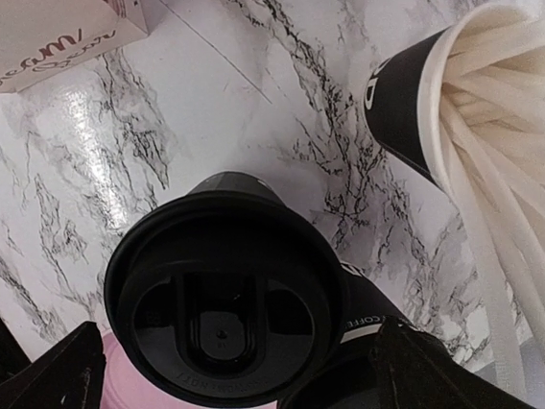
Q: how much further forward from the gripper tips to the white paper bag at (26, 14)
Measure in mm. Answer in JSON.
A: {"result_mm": 54}
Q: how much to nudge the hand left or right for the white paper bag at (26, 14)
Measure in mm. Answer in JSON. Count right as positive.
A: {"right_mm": -81}
